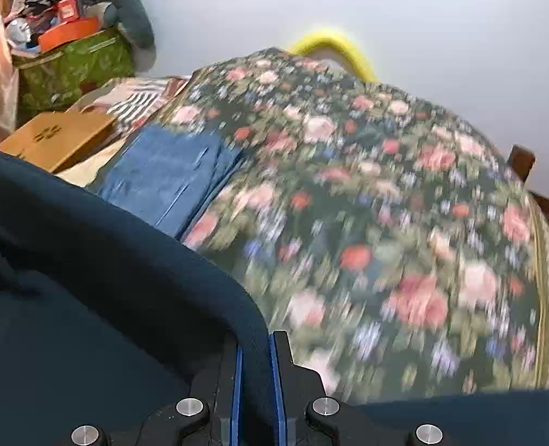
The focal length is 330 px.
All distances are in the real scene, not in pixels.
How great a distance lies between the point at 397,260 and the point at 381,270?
2.0 cm

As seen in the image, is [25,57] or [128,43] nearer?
[25,57]

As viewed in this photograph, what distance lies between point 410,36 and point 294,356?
1.362m

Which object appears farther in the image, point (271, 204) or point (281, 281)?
point (271, 204)

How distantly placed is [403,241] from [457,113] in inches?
50.67

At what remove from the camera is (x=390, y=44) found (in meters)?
1.196

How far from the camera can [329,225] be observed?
1.117 feet

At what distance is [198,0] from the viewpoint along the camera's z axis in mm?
1275

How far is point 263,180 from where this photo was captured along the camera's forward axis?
388 mm

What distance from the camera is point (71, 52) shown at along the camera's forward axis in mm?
1126

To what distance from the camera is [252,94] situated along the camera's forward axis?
60.9cm

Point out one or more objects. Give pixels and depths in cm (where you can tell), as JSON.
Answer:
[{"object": "dark pants", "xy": [73, 248]}, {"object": "floral bedspread", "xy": [395, 205], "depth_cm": 35.8}]

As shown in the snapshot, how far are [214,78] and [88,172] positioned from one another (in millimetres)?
329

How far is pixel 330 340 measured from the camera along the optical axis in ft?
0.878

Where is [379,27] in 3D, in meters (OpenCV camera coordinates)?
(0.436, -0.814, 1.159)

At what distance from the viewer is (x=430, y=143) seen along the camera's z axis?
1.596 ft

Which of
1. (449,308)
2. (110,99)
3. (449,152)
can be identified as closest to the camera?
(449,308)

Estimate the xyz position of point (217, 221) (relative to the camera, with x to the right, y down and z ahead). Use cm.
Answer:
(-6.0, -0.2, 34.7)
